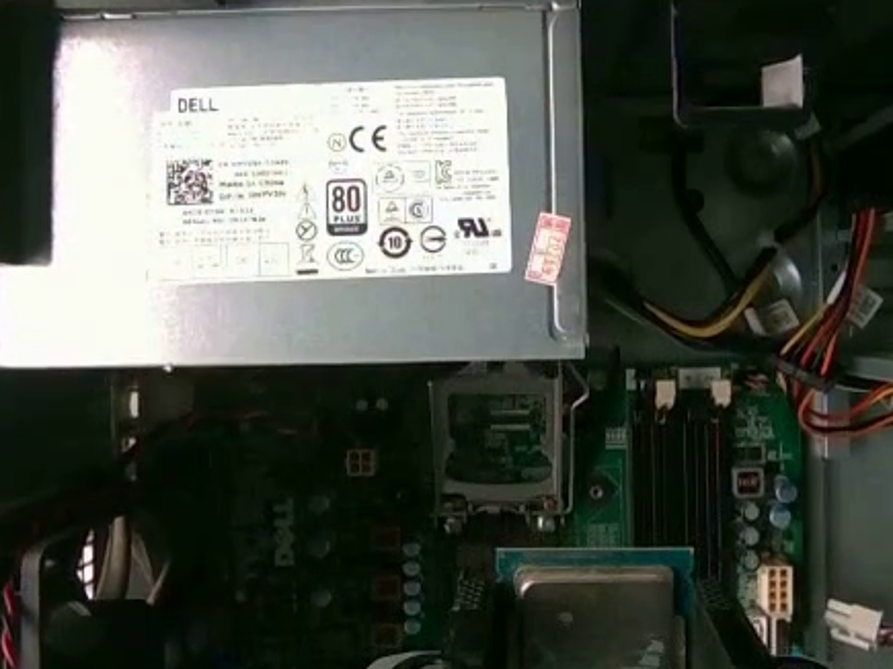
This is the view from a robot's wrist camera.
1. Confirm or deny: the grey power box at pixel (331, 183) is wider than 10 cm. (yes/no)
No
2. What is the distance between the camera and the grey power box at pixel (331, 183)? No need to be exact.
I'd estimate 17 cm.
